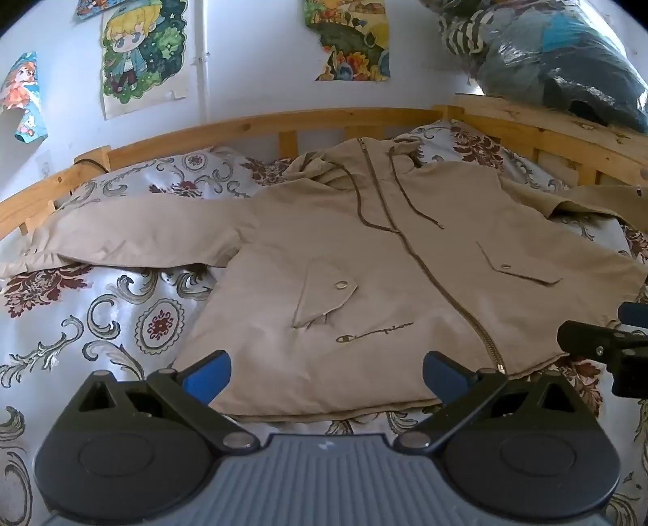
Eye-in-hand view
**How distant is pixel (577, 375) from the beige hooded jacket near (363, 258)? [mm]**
Close to 325 mm.

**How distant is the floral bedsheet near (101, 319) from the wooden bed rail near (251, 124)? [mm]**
Close to 614 mm.

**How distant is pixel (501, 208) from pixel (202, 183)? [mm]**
Close to 610 mm.

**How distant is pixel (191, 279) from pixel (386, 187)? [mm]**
Close to 405 mm.

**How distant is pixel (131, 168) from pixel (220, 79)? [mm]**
Close to 353 mm.

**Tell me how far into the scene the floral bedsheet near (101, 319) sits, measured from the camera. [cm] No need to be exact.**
I'd estimate 27 cm.

